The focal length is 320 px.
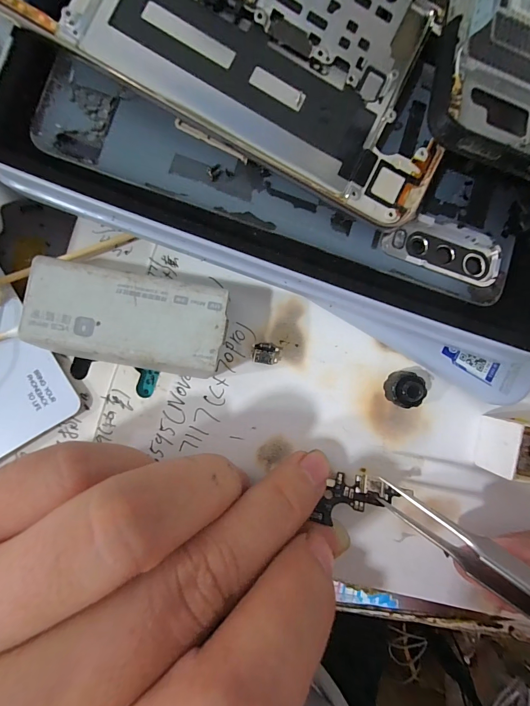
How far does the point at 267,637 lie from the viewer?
6.0 centimetres

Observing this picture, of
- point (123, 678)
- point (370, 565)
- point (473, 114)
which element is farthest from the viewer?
point (370, 565)

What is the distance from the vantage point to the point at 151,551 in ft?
0.200

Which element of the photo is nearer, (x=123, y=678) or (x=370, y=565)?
(x=123, y=678)

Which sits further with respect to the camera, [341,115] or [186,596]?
[341,115]

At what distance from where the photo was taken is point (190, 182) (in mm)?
101

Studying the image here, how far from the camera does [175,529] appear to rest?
0.218 ft

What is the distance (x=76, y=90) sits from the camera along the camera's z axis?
0.098 m

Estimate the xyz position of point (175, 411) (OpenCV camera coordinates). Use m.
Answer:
(-0.032, 0.021, 0.113)

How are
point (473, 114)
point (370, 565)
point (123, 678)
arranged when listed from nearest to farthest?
point (123, 678), point (473, 114), point (370, 565)

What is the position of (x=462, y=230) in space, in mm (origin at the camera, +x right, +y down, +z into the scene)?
(69, -43, 110)

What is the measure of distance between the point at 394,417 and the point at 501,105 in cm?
10.5

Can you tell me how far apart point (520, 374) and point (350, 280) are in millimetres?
78

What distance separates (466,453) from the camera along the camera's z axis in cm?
12.7

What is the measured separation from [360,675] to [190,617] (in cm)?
64.4

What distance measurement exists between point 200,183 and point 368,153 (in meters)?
0.055

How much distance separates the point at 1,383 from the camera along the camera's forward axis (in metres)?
0.105

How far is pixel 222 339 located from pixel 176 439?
42mm

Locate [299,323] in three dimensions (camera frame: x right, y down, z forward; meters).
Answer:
(0.013, -0.011, 0.120)

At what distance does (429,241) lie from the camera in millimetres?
108

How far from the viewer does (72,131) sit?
0.319 ft

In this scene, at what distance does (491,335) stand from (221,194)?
9.7 centimetres
